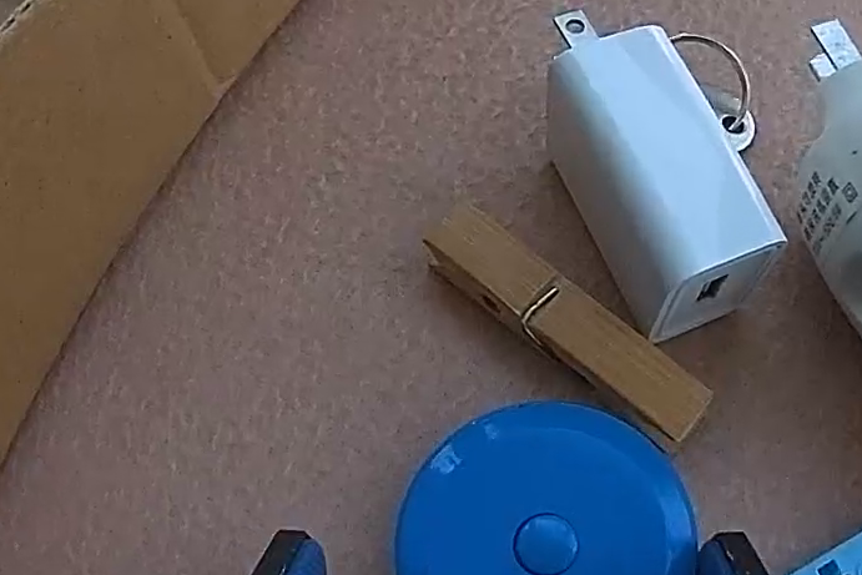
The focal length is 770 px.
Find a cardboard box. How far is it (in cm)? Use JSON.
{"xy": [28, 178], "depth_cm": 11.0}
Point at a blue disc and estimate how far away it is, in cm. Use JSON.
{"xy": [544, 548], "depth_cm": 11.9}
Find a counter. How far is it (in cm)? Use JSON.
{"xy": [278, 130], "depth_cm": 16.0}
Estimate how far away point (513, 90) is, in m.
0.162
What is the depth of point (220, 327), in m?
0.147
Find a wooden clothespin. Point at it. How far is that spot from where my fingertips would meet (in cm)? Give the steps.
Where the fingertips would meet: pixel (513, 562), depth ≈ 12.9 cm
Wooden clothespin: pixel (565, 322), depth ≈ 13.4 cm
Forward = object depth - fingertip depth = 13.4 - 12.9 = 0.5 cm
Right of the fingertips ≈ 0.9 cm
Down from the fingertips ≈ -4.1 cm
Total distance = sqrt(forward^2 + right^2 + down^2) = sqrt(0.5^2 + 0.9^2 + (-4.1)^2) = 4.2 cm
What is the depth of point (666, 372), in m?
0.131
